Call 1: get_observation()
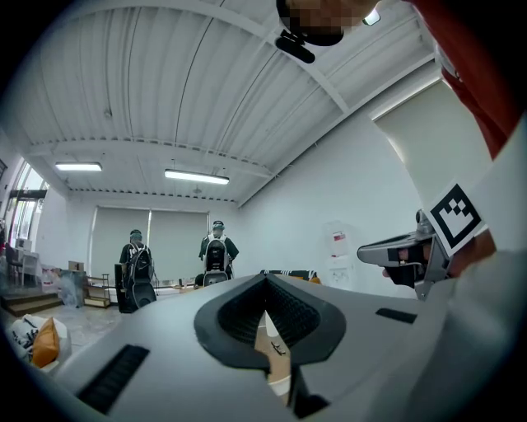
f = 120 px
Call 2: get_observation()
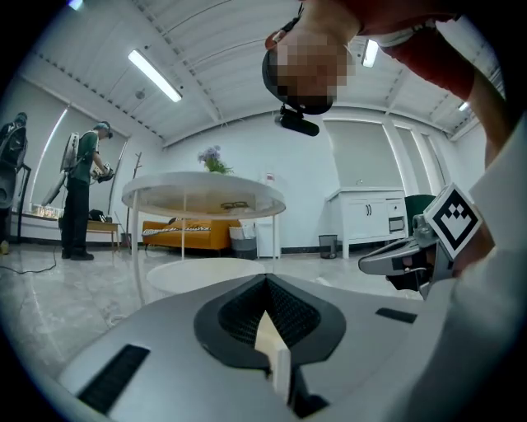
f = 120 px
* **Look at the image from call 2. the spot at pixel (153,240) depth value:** 1.58 metres
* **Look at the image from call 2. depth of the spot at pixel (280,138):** 2.08 metres
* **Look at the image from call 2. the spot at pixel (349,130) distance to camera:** 1.90 metres
